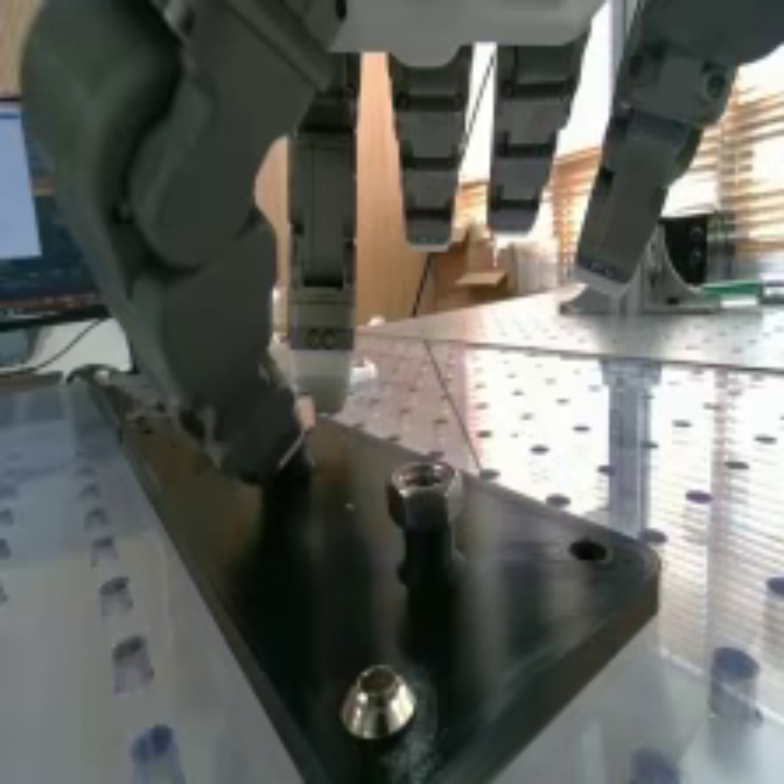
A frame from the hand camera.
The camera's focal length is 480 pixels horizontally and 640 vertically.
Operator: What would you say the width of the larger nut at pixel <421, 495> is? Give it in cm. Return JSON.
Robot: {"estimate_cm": 1.3}
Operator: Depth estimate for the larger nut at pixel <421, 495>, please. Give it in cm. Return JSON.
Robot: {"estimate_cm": 8.4}
